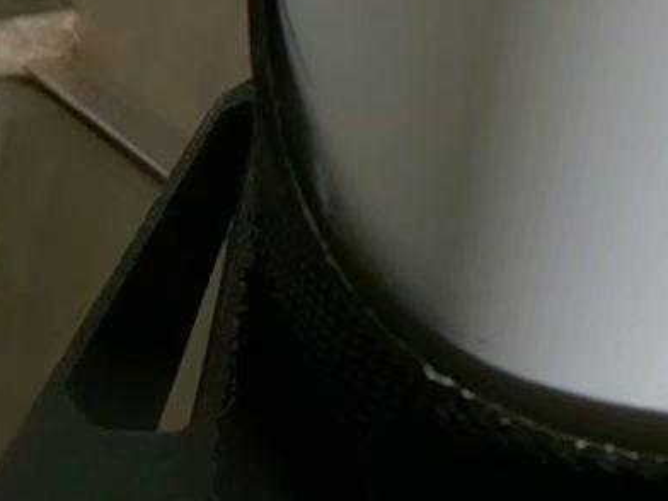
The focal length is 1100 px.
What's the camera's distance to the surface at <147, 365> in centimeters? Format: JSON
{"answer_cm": 8.8}
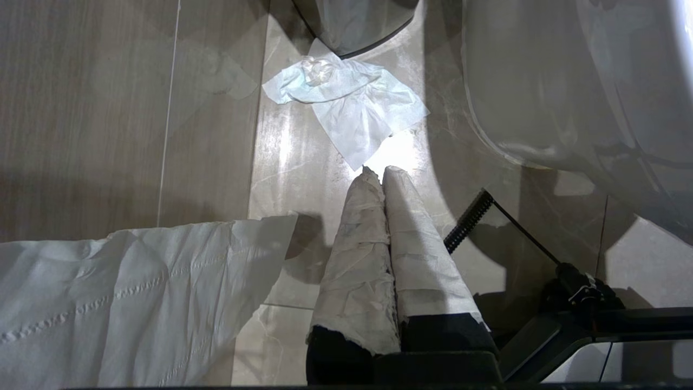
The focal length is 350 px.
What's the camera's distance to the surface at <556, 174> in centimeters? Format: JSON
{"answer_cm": 61.8}
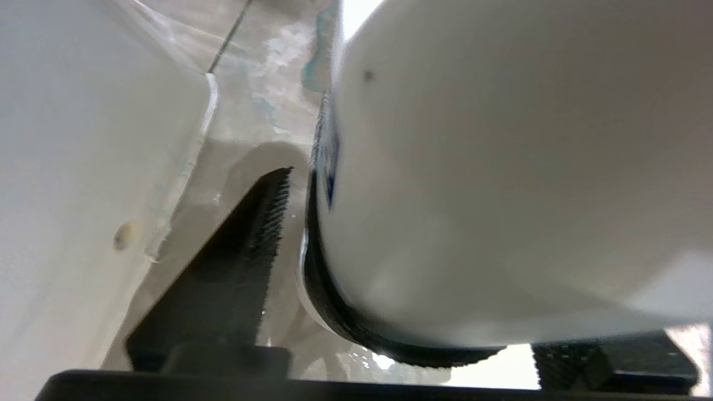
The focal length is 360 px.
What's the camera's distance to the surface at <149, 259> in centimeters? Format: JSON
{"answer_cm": 25.1}
